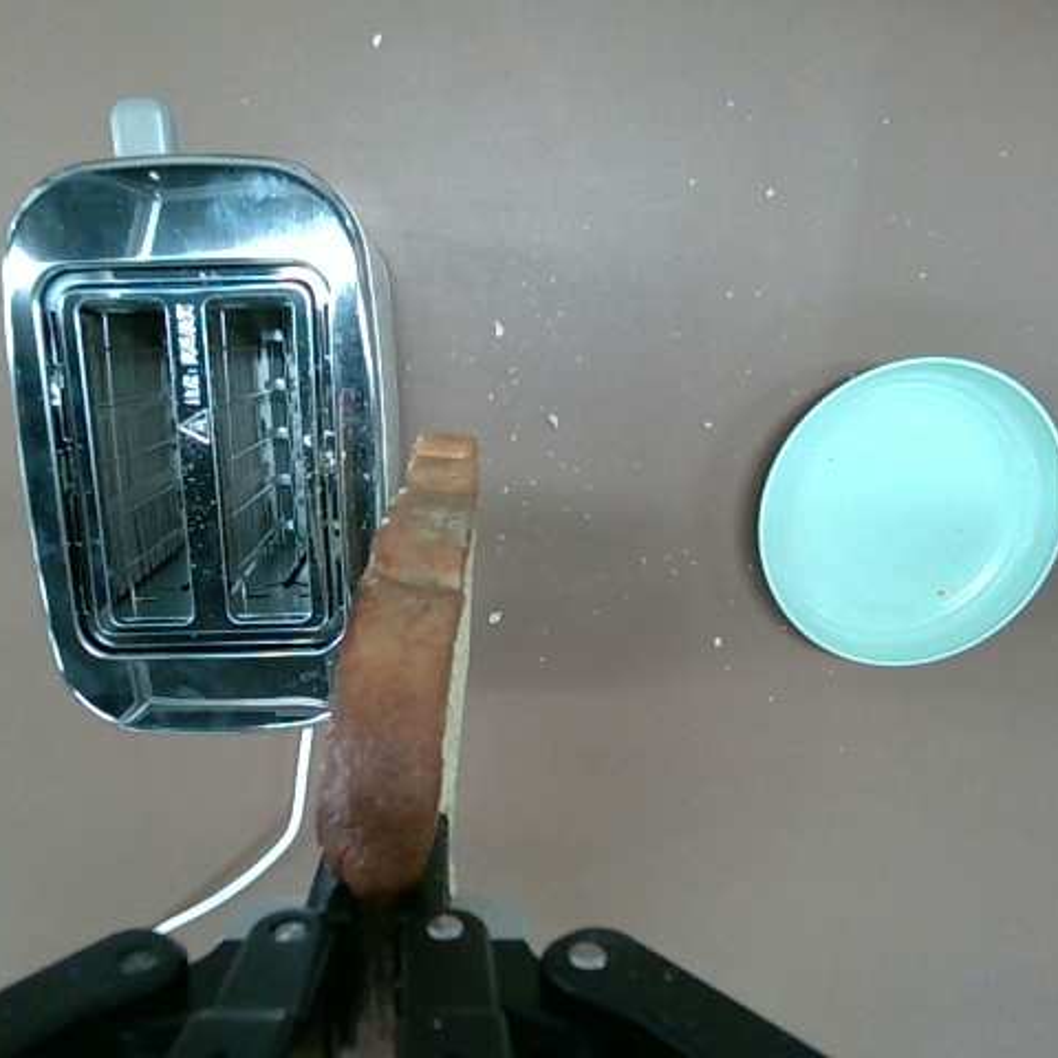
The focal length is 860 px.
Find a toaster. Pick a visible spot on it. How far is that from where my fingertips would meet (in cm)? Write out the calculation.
Where the fingertips would meet: at (387, 861), depth ≈ 16.4 cm
Toaster: at (195, 441), depth ≈ 35.6 cm
Ahead = object depth − fingertip depth = 35.6 − 16.4 = 19.2 cm
Right of the fingertips ≈ -9.3 cm
Down from the fingertips ≈ -10.3 cm
Straight-line distance = √(ahead² + right² + down²) = √(19.2² + (-9.3)² + (-10.3)²) = 23.7 cm
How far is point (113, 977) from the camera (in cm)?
10.5
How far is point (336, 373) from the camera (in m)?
0.35
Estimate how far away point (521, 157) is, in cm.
50.5
